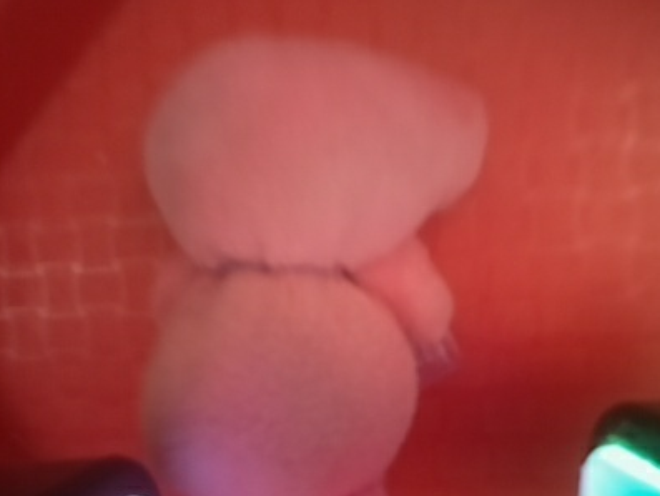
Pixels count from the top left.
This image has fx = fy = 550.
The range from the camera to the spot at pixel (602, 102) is 3.3 in.
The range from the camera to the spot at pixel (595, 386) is 3.3 in.
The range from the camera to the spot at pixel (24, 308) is 4.0 in.
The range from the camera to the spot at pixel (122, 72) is 3.8 in.
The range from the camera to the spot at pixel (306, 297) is 3.0 in.
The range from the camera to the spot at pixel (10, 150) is 4.0 in.
